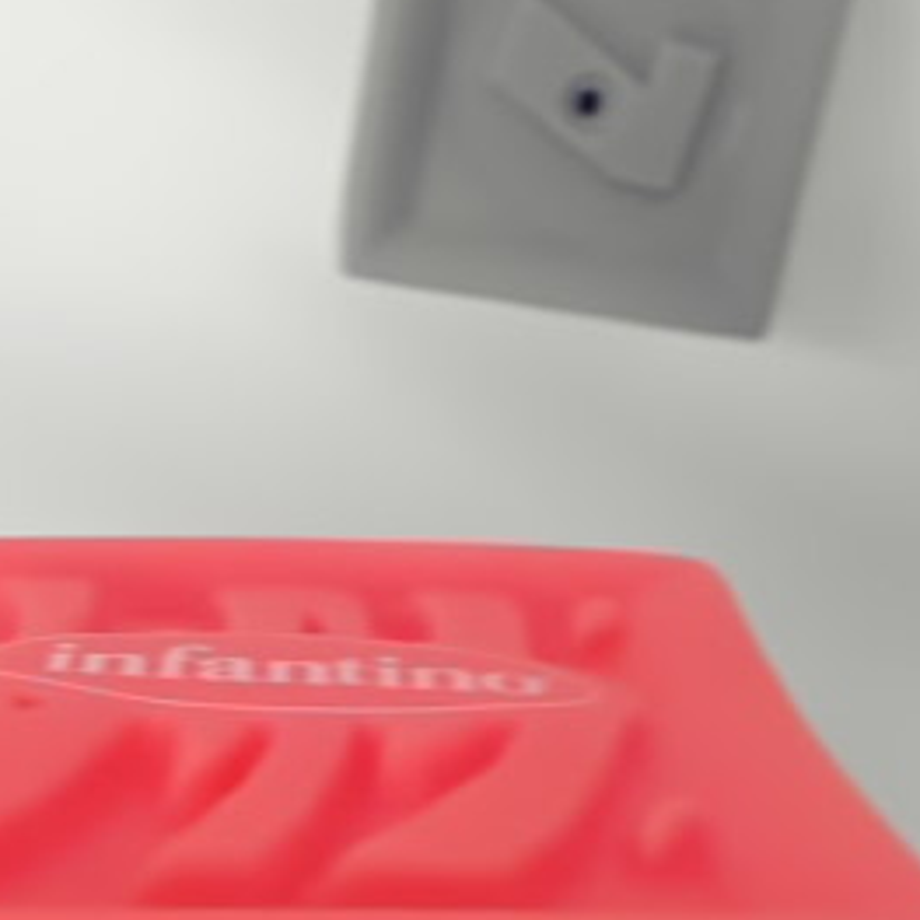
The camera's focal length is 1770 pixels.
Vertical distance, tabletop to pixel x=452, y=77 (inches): 1.9
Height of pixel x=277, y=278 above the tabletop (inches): 0.0
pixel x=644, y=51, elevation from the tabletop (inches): 1.9
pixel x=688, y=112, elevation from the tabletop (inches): 1.9
